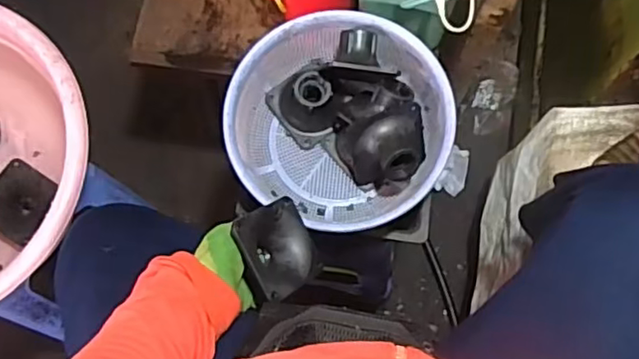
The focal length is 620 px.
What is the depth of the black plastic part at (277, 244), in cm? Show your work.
Edge pixels: (259, 206), (289, 296)
Real span ≈ 10.1 cm
Span in the image = sqrt((289 - 259)^2 + (296 - 206)^2) = 95 px
Distance = focal length * real span / span in the image = 620 * 10.1 / 95 = 65.9 cm
